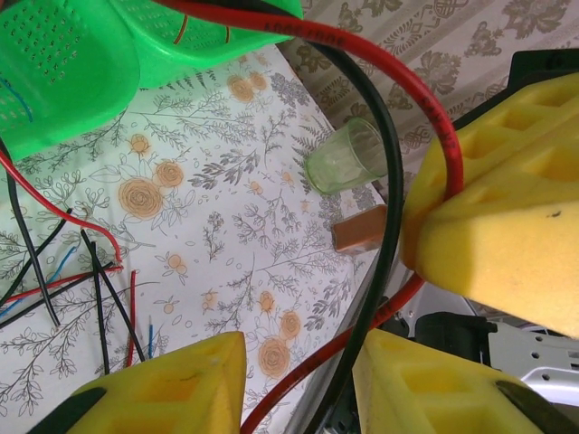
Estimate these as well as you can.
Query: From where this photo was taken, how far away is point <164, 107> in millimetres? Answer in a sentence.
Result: The camera is 369 millimeters from point <164, 107>.
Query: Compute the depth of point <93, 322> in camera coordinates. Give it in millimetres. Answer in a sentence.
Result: I'd estimate 262 millimeters.
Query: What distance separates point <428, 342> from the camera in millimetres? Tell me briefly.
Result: Estimated at 351 millimeters.
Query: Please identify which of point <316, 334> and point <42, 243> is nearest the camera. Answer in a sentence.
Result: Point <42, 243> is nearer.
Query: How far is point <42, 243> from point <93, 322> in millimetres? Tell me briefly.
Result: Around 69 millimeters.
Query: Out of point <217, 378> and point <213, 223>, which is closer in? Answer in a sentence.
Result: Pretty sure it's point <217, 378>.
